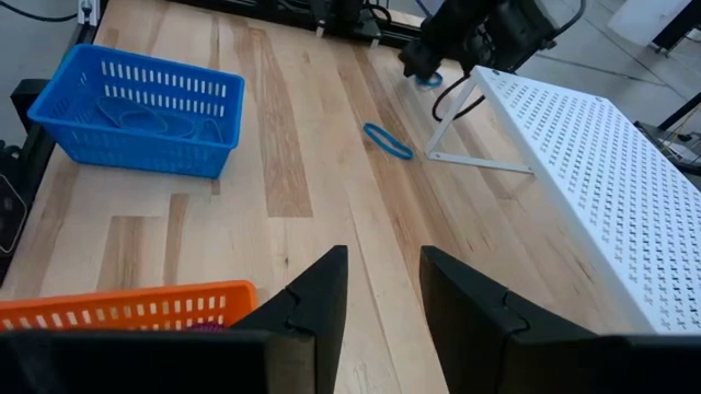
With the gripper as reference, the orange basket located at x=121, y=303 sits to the left.
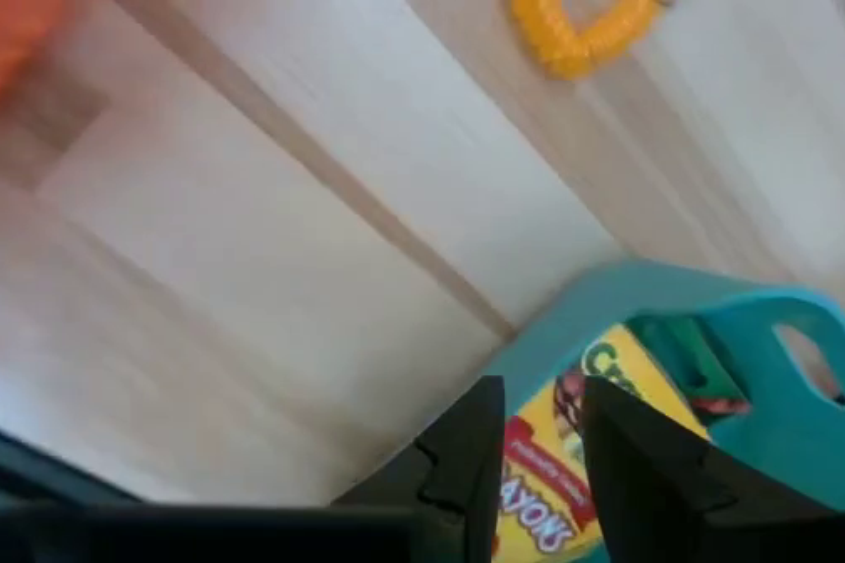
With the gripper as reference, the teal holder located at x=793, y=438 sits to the right.
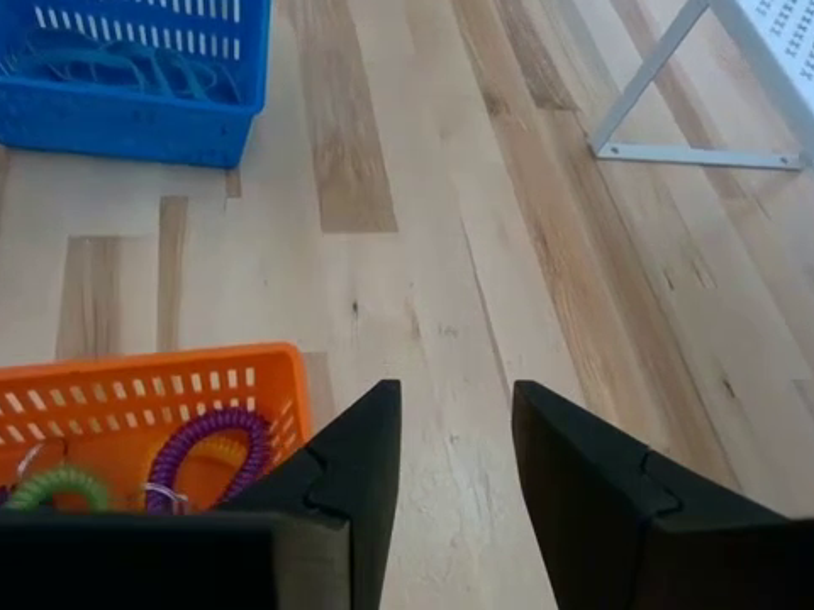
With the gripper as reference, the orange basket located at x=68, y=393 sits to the left.
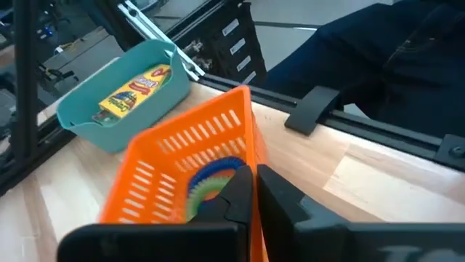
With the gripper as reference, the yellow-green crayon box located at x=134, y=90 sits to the left.
